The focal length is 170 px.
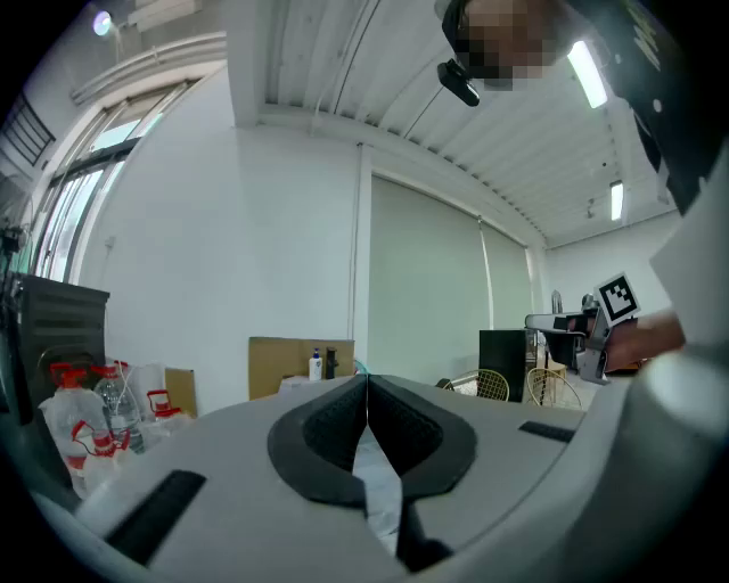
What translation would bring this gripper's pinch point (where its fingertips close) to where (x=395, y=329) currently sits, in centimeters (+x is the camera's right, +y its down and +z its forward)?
(24.6, 27.9, 133.6)

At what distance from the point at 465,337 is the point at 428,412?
2112 mm

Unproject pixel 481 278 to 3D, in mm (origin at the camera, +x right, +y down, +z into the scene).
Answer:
(1568, -175, 2087)

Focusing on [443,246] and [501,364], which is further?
[443,246]

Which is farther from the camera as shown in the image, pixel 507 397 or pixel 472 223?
pixel 472 223

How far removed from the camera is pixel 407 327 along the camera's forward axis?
149.2cm

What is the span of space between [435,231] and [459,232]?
481 millimetres

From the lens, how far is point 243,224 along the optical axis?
951 mm

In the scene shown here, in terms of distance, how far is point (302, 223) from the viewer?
110.0 centimetres

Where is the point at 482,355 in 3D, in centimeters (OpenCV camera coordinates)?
(104.1, 58.2, 131.8)

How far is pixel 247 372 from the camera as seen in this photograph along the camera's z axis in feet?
2.73

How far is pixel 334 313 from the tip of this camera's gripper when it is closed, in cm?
99.5

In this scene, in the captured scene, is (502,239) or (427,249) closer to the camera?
(427,249)

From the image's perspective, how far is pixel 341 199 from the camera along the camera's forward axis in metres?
1.24

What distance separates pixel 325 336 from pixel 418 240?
52.49 inches

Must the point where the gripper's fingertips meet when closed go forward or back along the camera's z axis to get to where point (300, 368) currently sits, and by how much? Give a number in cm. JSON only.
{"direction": "forward", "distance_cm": 80.3}

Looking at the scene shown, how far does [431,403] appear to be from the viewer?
0.07 meters

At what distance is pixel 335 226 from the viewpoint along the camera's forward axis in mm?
1184

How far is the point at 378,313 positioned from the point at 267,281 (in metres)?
0.87

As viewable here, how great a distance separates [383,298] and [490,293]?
175.1 cm

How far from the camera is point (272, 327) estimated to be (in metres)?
0.93

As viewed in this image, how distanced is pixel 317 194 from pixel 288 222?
1.082ft

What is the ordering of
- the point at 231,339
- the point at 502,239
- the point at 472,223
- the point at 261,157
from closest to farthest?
the point at 231,339 → the point at 261,157 → the point at 472,223 → the point at 502,239

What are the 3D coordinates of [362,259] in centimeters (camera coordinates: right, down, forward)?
(-2.4, -22.7, 119.5)

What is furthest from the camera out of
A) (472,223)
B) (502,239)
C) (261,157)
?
(502,239)

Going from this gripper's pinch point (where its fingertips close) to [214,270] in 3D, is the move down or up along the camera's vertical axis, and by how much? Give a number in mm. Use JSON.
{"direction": "up", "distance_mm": 181}

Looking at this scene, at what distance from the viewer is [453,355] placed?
1676 mm
